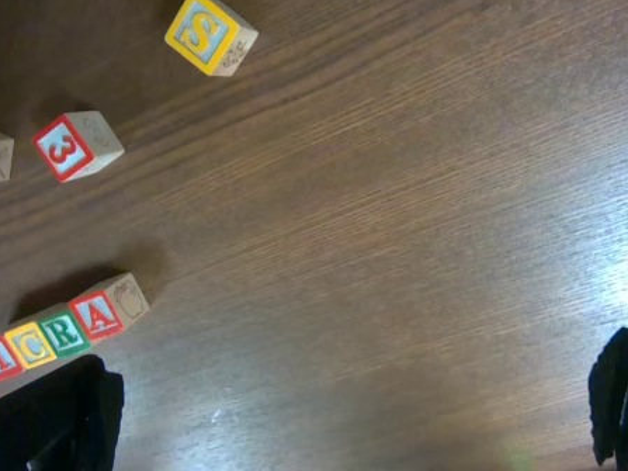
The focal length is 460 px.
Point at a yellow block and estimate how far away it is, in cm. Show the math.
Location: (28, 342)
Edges: (19, 326), (40, 364)
Span in pixels = √((40 - 19)² + (364 - 326)²) = 43 px
Real span ≈ 3.0 cm
Distance from the camera = focal length × real span / span in pixels = 460 × 3.0 / 43 = 32.1 cm
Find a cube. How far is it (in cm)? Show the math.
Location: (77, 145)
Edges: (48, 165), (107, 124)
Span in pixels = √((107 - 48)² + (165 - 124)²) = 72 px
Real span ≈ 4.1 cm
Distance from the camera = focal length × real span / span in pixels = 460 × 4.1 / 72 = 26.2 cm
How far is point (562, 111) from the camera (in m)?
0.242
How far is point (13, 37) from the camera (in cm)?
27.7
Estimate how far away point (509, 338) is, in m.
0.282
